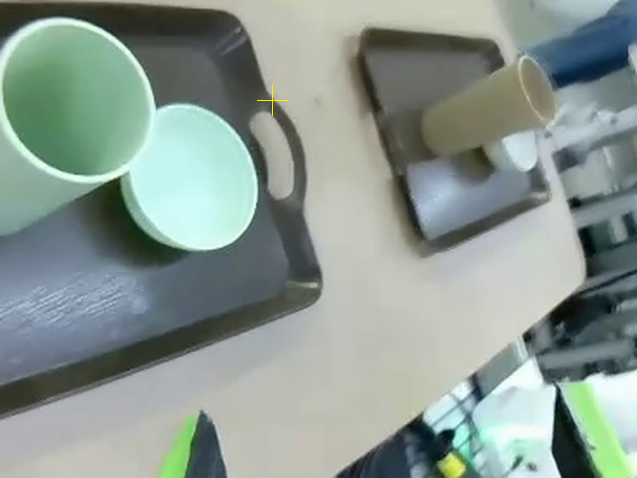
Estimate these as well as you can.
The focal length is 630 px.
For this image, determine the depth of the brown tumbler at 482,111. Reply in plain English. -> The camera is separated from the brown tumbler at 482,111 by 71.2 cm.
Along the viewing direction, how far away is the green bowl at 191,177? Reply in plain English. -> From where the picture was taken, the green bowl at 191,177 is about 47.3 cm away.
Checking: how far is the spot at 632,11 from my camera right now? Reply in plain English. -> The spot at 632,11 is at a depth of 235.2 cm.
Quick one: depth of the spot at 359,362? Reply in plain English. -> The distance between the lens and the spot at 359,362 is 62.0 cm.
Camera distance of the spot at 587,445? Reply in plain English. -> The range from the camera to the spot at 587,445 is 10.5 cm.
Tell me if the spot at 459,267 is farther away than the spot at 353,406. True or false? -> True
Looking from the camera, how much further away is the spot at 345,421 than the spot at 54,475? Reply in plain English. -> Depth-wise, the spot at 345,421 exceeds the spot at 54,475 by 20.1 cm.
